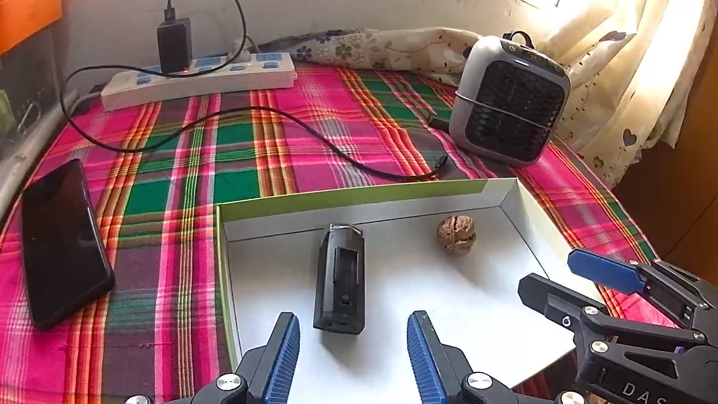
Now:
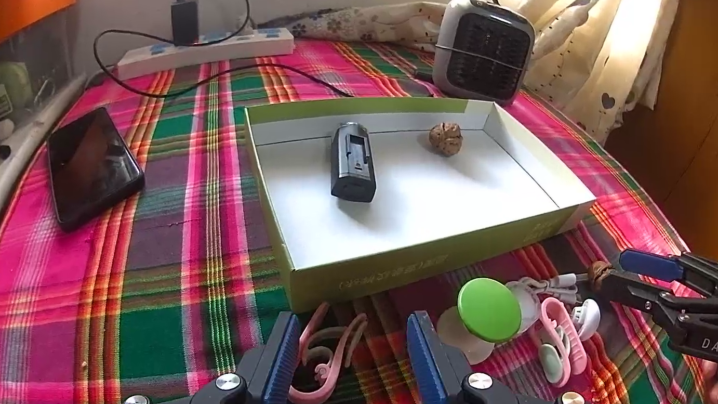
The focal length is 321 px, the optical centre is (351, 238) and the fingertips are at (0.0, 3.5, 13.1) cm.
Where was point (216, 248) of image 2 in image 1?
[189, 385]
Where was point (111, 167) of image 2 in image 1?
[81, 253]
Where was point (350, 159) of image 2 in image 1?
[337, 288]
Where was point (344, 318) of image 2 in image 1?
out of view
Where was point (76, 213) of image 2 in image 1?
[48, 315]
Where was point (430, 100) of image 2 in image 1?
[442, 181]
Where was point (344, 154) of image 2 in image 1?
[331, 280]
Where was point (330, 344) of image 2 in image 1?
out of view
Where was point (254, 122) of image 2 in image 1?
[228, 220]
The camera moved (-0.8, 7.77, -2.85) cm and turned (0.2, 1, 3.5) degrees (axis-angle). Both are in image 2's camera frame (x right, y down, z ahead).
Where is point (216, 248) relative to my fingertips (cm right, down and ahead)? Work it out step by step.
Same point in image 1: (189, 385)
Lens distortion: too large to triangulate
Estimated depth: about 16.7 cm
Right of the camera: about -7.5 cm
Down from the camera: about 0.6 cm
From the fingertips = (right, down, depth) - fingertips = (-7.5, 0.6, 16.7) - (0.0, 3.5, 13.1) = (-7.5, -2.9, 3.6) cm
Between the fingers? no
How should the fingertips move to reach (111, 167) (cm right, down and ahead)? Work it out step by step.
Same point in image 1: (81, 253)
Lens distortion: too large to triangulate
Estimated depth: about 18.6 cm
Right of the camera: about -17.9 cm
Down from the camera: about -5.3 cm
From the fingertips = (right, down, depth) - fingertips = (-17.9, -5.3, 18.6) - (0.0, 3.5, 13.1) = (-17.9, -8.8, 5.5) cm
Between the fingers? no
